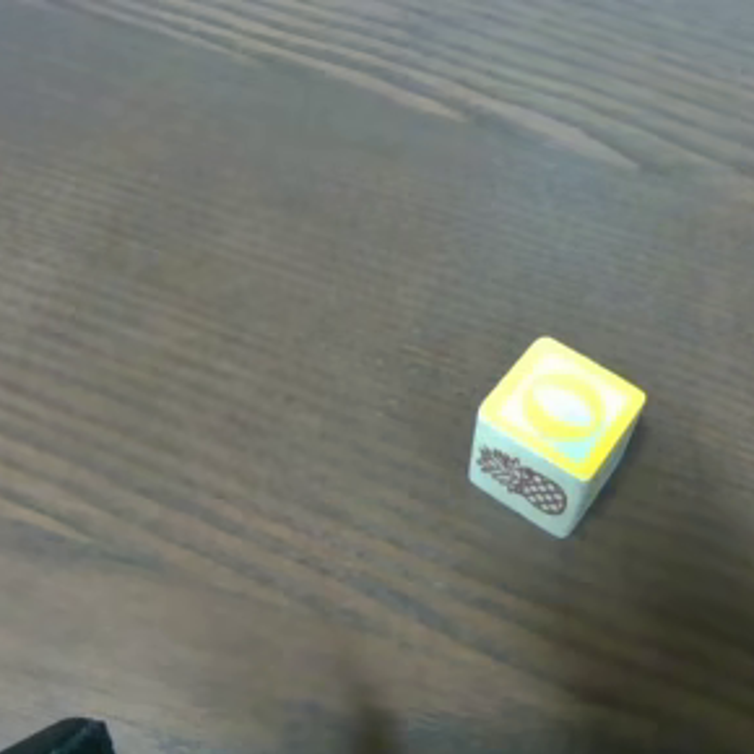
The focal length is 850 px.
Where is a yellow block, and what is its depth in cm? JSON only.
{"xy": [562, 404], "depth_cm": 19.3}
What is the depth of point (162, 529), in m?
0.200
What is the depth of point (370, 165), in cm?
27.2
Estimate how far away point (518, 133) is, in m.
0.288
